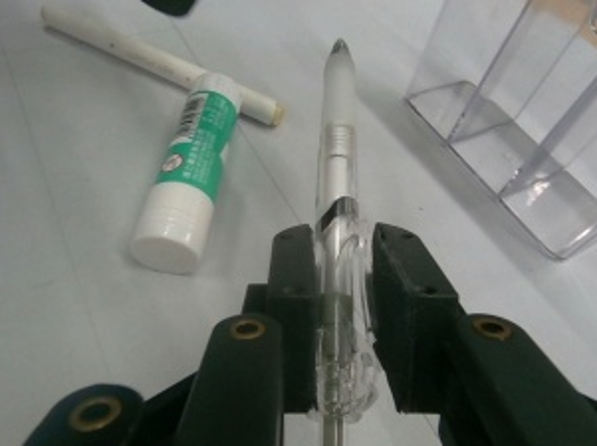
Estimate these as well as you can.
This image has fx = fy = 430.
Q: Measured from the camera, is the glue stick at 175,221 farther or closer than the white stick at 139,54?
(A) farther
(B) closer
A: (B)
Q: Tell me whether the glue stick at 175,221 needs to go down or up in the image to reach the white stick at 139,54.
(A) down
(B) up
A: (B)
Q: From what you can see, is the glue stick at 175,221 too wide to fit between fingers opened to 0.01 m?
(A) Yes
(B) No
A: (A)
